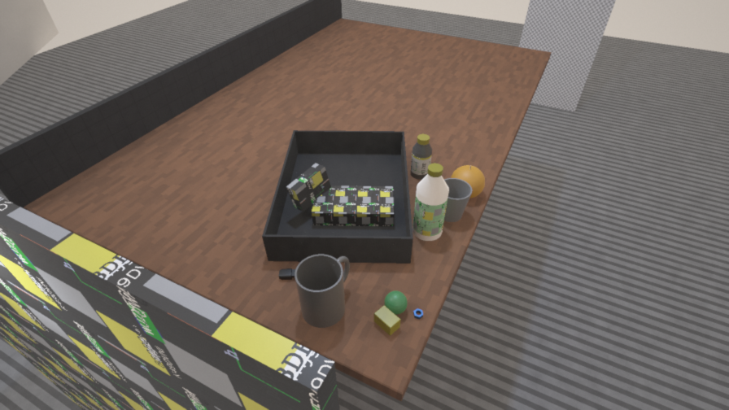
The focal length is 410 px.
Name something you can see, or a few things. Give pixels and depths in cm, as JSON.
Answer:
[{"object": "ball", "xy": [395, 302], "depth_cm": 74.2}, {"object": "bottle", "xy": [421, 157], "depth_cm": 102.7}, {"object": "plug", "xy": [286, 273], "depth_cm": 82.5}, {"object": "mug", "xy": [320, 278], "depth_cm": 78.0}]

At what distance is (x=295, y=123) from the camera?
1.291 m

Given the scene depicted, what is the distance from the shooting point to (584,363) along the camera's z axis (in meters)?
1.639

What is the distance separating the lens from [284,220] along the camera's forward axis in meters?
0.956

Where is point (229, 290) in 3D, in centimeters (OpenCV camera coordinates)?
(-26.6, 16.8, 81.3)

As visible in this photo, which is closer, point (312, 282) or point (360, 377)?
point (360, 377)

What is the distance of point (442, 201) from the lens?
83.8 cm

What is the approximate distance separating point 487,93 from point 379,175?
61.1cm

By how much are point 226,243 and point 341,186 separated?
0.290 metres

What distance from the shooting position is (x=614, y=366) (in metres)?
1.628

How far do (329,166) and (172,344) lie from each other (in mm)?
829

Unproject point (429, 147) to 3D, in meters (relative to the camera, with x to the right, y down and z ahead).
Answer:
(0.163, -0.143, 1.026)

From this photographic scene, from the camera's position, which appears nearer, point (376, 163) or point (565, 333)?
point (376, 163)

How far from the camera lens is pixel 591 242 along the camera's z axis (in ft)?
6.991

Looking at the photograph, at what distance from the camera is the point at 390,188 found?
3.205 feet

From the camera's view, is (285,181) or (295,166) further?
(295,166)

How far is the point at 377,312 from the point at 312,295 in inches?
5.10

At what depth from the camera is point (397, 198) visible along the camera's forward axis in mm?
1014
